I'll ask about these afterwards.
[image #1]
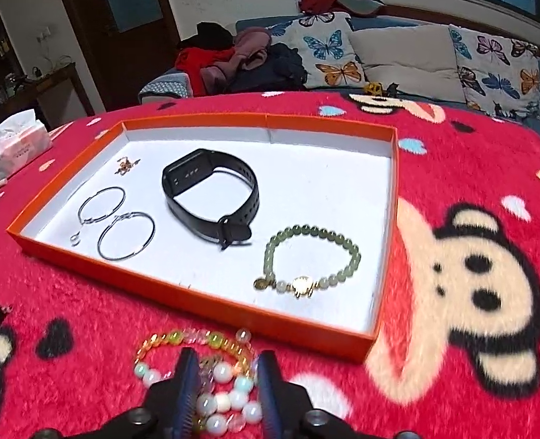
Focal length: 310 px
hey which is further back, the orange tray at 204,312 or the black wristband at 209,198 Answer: The black wristband
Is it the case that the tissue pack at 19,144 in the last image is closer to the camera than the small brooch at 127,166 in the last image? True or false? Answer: False
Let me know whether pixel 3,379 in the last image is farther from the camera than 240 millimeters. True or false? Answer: False
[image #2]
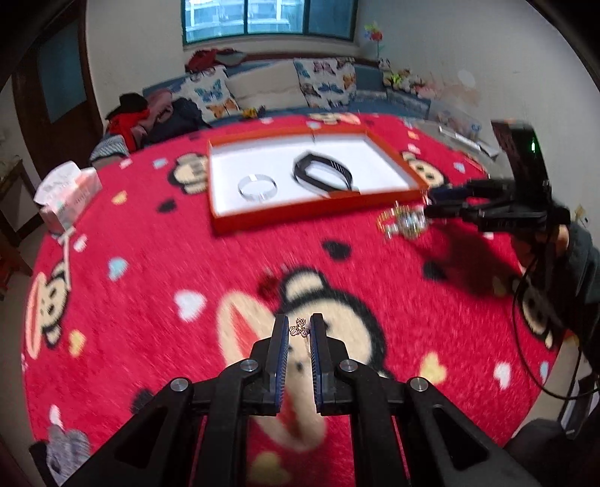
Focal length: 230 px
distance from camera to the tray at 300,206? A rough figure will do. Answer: Roughly 253 millimeters
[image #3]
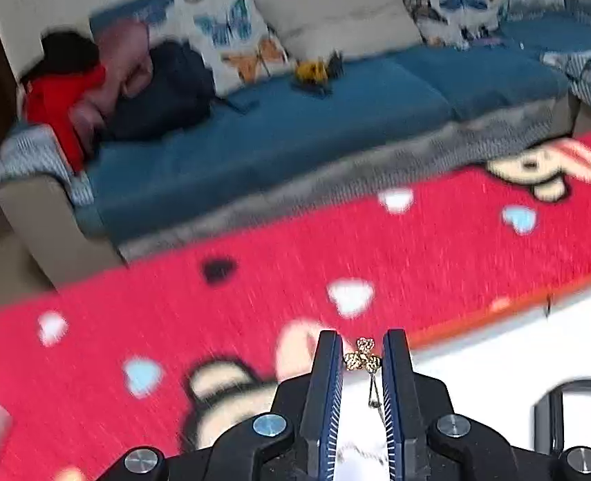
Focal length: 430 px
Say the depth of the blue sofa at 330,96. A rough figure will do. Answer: Roughly 1248 millimeters
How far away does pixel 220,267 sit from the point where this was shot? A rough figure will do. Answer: Roughly 350 millimeters
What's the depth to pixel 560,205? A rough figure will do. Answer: Roughly 333 millimeters
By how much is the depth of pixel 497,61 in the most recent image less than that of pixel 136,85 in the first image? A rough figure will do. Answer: 987 millimeters
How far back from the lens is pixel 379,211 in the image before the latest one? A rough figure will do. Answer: Roughly 288 millimeters
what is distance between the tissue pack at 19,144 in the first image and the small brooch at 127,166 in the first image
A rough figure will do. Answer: Roughly 302 millimeters
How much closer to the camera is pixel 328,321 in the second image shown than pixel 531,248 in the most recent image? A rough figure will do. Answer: 113 millimeters
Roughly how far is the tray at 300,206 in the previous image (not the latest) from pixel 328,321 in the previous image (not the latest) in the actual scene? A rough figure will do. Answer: Roughly 129 millimeters
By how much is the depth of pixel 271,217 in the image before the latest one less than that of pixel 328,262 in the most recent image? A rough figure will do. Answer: 83 millimeters
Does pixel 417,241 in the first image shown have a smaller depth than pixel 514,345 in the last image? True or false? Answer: True
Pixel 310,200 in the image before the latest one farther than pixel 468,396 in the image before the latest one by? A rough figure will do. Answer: Roughly 104 millimeters
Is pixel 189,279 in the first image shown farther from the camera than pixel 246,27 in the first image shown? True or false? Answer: False
